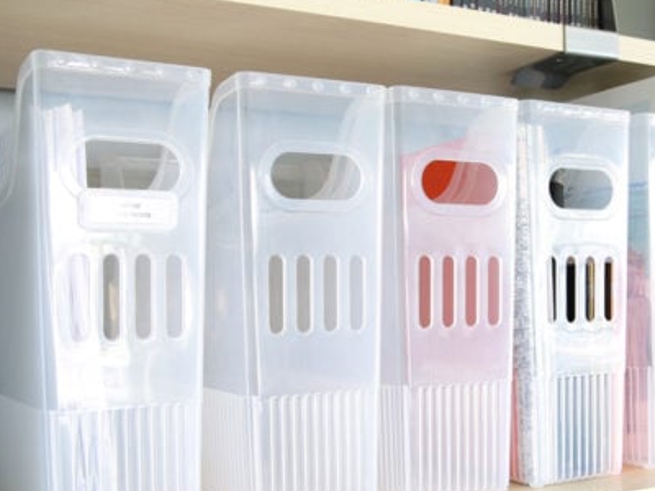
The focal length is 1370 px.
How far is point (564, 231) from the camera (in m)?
0.971
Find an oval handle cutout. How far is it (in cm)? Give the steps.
Pixel: (128, 166)
Edge pixels: (85, 162), (180, 171)
Size in the image = √((180 - 85)² + (171 - 162)²) = 95 px
True size ≈ 6.1 cm
Depth = focal length · true size / size in the image = 1370 · 6.1 / 95 = 88.0 cm
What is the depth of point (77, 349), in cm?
79.2
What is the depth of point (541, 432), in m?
0.966
